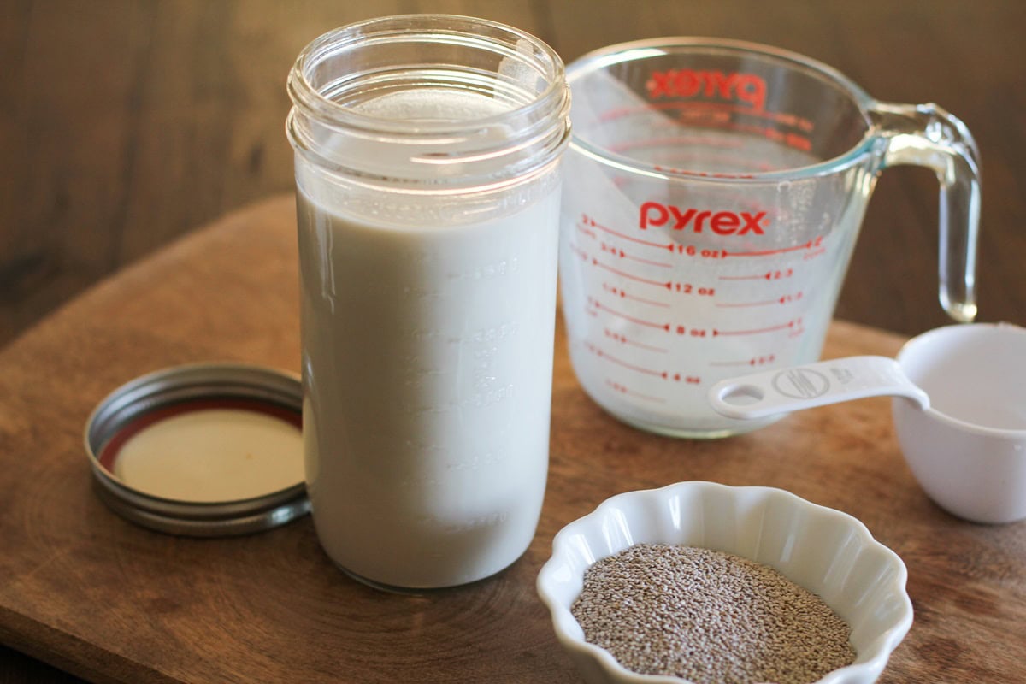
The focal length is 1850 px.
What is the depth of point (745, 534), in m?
0.581
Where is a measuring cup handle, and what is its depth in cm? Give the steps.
Location: (812, 386)
Opposite edges: (708, 397), (925, 392)
Apparent size = √((925 - 708)² + (397 - 392)²) = 217 px
Real size ≈ 7.1 cm
Depth = focal length · real size / apparent size = 1850 · 7.1 / 217 = 60.5 cm
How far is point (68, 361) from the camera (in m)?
0.695
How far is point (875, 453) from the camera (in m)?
0.672
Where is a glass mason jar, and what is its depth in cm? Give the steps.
Location: (427, 289)
Opposite edges: (422, 585), (431, 14)
Apparent size = √((431 - 422)² + (585 - 14)²) = 571 px
Real size ≈ 17.0 cm
Depth = focal length · real size / apparent size = 1850 · 17.0 / 571 = 55.1 cm
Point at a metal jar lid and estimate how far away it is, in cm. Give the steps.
Location: (206, 406)
Opposite edges: (85, 449), (301, 433)
Apparent size = √((301 - 85)² + (449 - 433)²) = 217 px
Real size ≈ 7.6 cm
Depth = focal length · real size / apparent size = 1850 · 7.6 / 217 = 64.8 cm
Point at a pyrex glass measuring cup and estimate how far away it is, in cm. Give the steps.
Location: (729, 216)
Opposite edges: (566, 327), (933, 106)
Apparent size = √((933 - 566)² + (327 - 106)²) = 428 px
Real size ≈ 15.1 cm
Depth = focal length · real size / apparent size = 1850 · 15.1 / 428 = 65.3 cm
